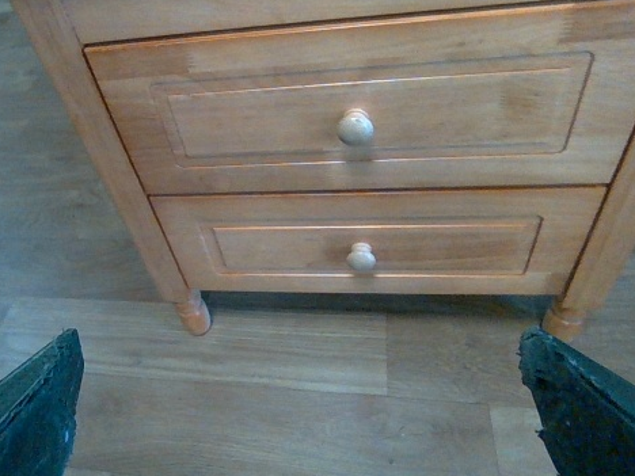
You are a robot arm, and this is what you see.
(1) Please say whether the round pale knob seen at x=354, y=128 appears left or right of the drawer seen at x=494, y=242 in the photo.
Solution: left
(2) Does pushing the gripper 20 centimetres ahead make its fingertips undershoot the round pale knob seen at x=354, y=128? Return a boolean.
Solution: true
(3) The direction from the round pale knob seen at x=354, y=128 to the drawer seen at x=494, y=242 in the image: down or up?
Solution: down
